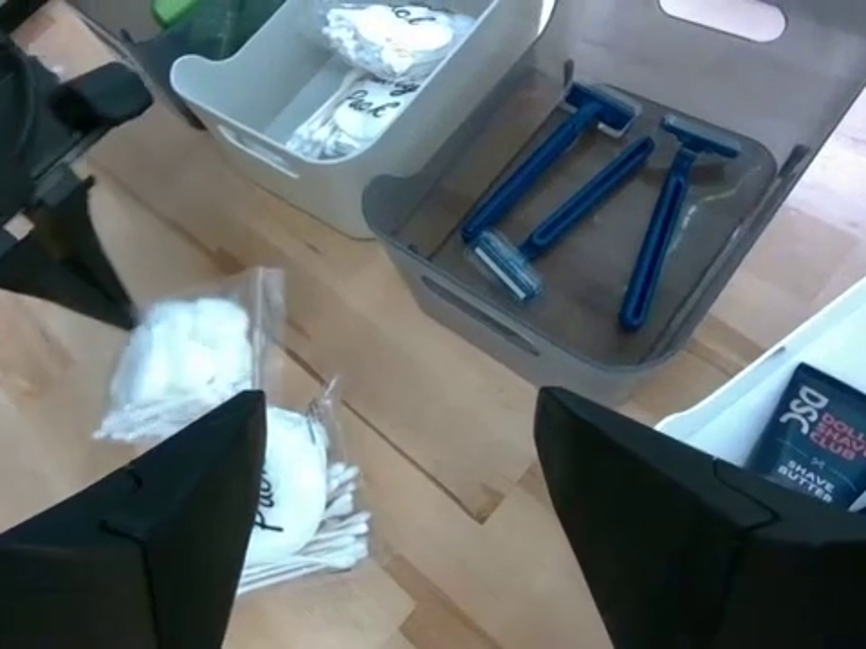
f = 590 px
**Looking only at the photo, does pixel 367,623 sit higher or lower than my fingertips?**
Pixel 367,623 is lower in the photo.

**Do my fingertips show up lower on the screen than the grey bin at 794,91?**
Yes.

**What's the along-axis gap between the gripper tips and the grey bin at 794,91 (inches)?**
I'd say 7.8 in.

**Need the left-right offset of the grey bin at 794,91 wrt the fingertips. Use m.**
Around 0.194 m to the right.

